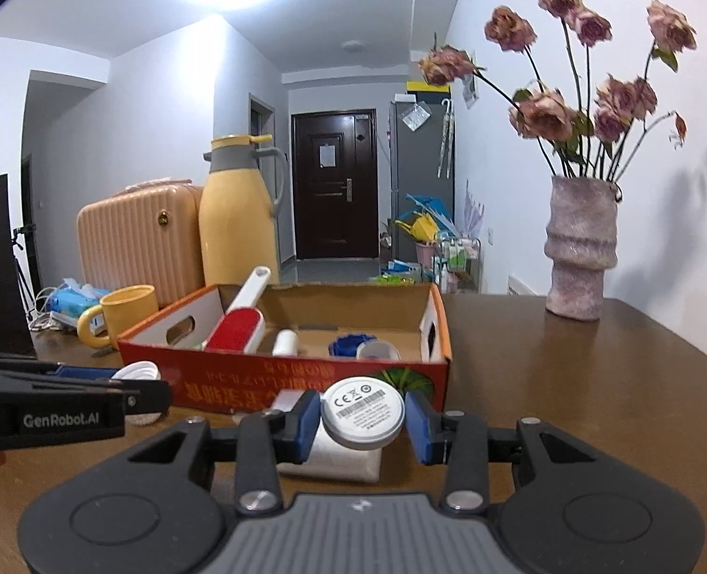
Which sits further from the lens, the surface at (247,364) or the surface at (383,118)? the surface at (383,118)
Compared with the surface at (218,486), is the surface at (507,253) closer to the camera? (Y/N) N
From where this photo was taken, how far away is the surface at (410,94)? 9.6 feet
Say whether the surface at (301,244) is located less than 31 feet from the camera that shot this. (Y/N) Y
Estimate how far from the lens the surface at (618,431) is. 0.8 feet
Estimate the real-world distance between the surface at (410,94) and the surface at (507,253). 7.0 feet
